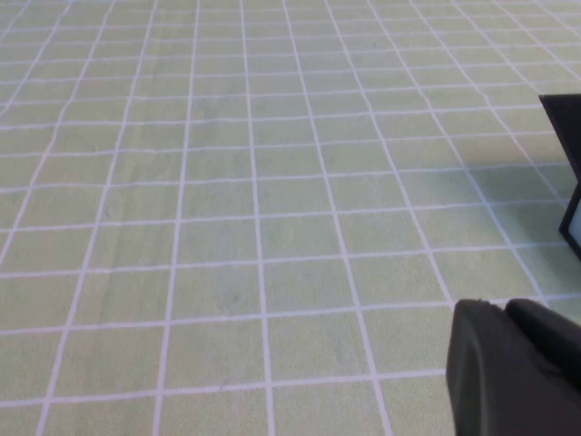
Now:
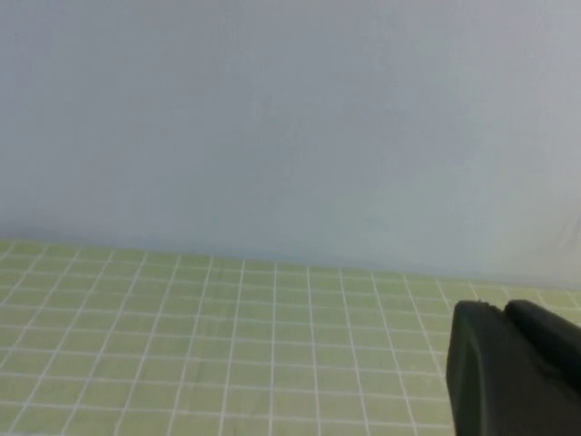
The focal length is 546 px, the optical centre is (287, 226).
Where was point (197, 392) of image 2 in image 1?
[158, 79]
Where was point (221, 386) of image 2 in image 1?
[187, 72]
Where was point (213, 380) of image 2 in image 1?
[176, 69]
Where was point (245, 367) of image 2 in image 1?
[213, 57]
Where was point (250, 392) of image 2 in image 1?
[221, 75]
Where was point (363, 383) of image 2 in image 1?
[356, 58]
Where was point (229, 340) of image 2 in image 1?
[191, 38]
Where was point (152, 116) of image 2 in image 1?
out of view
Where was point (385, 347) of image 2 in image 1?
[378, 30]
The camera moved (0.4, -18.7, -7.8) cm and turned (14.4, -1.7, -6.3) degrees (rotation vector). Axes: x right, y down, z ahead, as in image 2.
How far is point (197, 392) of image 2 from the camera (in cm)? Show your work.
Same point in image 1: (158, 79)
Lens distortion: small
Corrected for the turn = (158, 79) rotated by (-14.4, 1.7, 6.3) degrees = (188, 208)
Disparity in y = 208 - 392 = -184 px
Pixels from centre = 208 - 226 = -18 px
Depth = (focal length × move down - pixels from centre × move ahead) / disparity = (546 × (-18.7) - (-18) × (-7.8)) / (-184) = (-10210.2 - 140.4) / (-184) = -10350.6 / (-184) = 56.3 cm
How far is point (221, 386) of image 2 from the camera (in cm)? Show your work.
Same point in image 1: (187, 72)
Lens distortion: small
Corrected for the turn = (187, 72) rotated by (-14.4, 1.7, 6.3) degrees = (217, 205)
Disparity in y = 205 - 386 = -181 px
Pixels from centre = 205 - 226 = -21 px
Depth = (focal length × move down - pixels from centre × move ahead) / disparity = (546 × (-18.7) - (-21) × (-7.8)) / (-181) = (-10210.2 - 163.8) / (-181) = -10374 / (-181) = 57.3 cm
